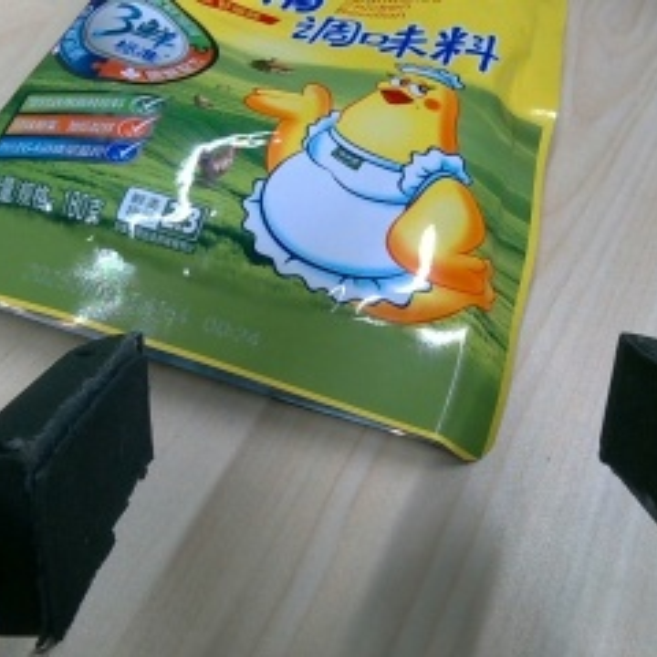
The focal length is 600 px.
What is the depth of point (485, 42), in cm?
17.5
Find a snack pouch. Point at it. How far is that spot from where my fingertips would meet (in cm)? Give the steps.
Where the fingertips would meet: at (376, 368), depth ≈ 11.4 cm
Snack pouch: at (247, 184), depth ≈ 13.9 cm
Ahead = object depth - fingertip depth = 13.9 - 11.4 = 2.5 cm
Right of the fingertips ≈ -2.8 cm
Down from the fingertips ≈ -4.1 cm
Total distance = sqrt(ahead^2 + right^2 + down^2) = sqrt(2.5^2 + (-2.8)^2 + (-4.1)^2) = 5.6 cm
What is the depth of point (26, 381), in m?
0.133
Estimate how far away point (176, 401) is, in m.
0.133
